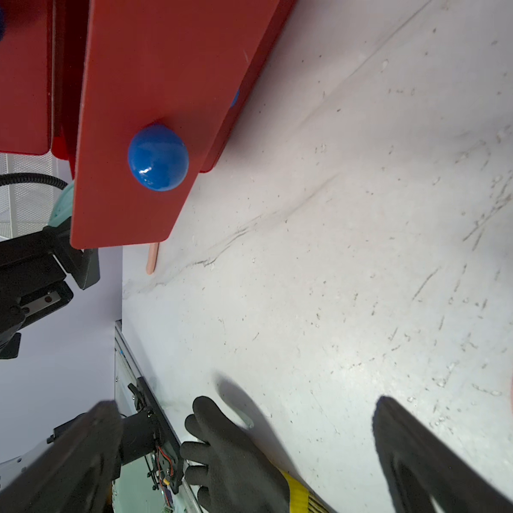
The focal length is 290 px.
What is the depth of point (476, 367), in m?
0.137
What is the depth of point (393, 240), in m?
0.166
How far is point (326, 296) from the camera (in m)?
0.205
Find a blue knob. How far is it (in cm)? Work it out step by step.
Position in the image: (157, 154)
Opposite edges: (137, 179), (179, 137)
Apparent size = √((179 - 137)² + (179 - 137)²) = 59 px
Physical size ≈ 3.1 cm
Depth = focal length · physical size / apparent size = 290 · 3.1 / 59 = 15.2 cm
